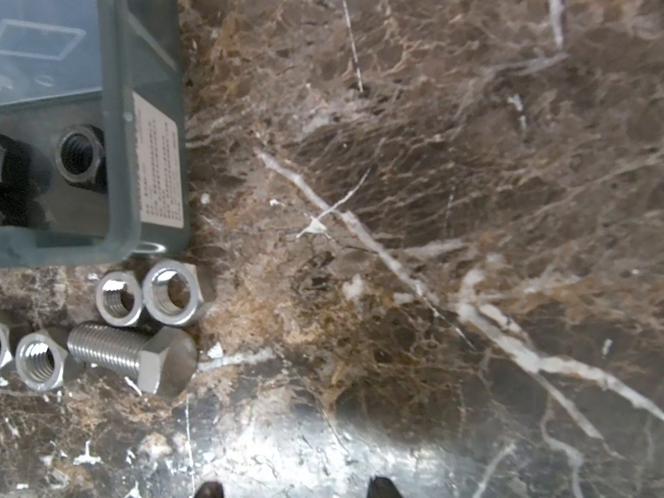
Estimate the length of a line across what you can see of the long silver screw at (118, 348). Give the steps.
Actual size ≈ 5.2 cm
Edges: (69, 336), (195, 369)
Size in pixels = √((195 − 69)² + (369 − 336)²) = 130 px
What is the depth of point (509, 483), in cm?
13.0
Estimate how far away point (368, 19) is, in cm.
12.6
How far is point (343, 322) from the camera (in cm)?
13.6
